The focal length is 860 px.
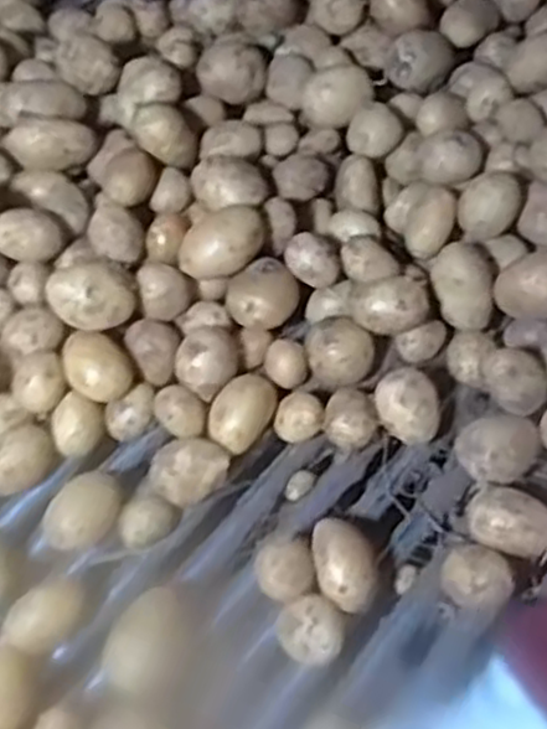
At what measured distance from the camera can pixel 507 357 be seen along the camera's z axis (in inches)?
21.64

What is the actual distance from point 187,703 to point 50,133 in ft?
1.305

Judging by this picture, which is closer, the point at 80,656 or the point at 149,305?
the point at 80,656

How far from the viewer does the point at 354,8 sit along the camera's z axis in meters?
0.693

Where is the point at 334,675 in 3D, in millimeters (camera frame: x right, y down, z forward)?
(36, 183, 517)

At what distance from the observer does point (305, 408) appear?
22.72 inches

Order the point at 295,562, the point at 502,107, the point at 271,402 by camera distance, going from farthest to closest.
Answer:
1. the point at 502,107
2. the point at 271,402
3. the point at 295,562

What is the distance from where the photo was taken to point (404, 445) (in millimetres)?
579

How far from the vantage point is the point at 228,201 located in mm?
618

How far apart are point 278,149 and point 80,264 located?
0.637 feet

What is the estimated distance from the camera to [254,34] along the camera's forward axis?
2.409 ft

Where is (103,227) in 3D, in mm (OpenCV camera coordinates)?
(-120, -97, 605)

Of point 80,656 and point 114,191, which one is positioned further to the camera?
point 114,191

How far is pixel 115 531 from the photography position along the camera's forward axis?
1.883 ft

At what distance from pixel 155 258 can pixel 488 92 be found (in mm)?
285

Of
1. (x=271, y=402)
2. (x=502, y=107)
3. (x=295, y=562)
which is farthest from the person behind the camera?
(x=502, y=107)

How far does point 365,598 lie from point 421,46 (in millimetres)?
417

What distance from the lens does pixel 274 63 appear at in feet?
2.287

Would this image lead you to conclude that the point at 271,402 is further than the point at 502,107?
No

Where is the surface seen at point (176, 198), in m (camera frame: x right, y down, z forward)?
(-0.072, -0.123, 0.631)

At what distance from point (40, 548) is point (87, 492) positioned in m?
0.046

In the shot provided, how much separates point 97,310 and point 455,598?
11.58 inches

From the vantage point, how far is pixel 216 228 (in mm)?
589
